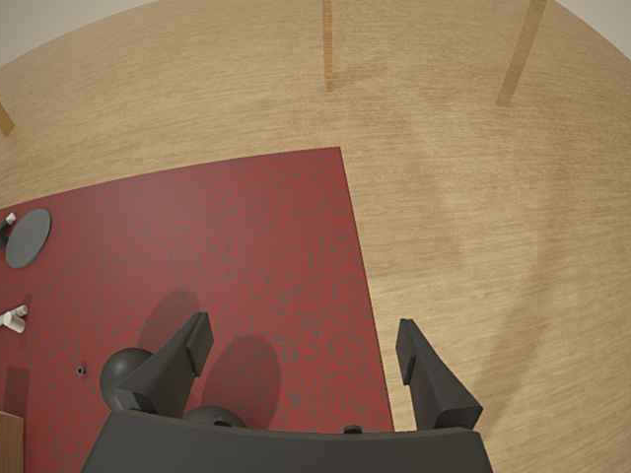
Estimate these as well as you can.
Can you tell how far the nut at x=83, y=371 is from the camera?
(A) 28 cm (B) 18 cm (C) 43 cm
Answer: A
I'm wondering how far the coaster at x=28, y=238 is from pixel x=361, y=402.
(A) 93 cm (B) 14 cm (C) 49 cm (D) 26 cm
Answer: C
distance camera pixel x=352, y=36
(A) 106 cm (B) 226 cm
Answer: B
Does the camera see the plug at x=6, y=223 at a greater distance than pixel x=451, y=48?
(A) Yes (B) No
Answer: B
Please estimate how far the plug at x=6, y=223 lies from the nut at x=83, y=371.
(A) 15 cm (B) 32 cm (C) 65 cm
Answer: B
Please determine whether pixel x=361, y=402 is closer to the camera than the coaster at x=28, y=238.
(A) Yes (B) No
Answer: A
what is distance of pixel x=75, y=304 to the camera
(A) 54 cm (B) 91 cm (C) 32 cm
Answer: C
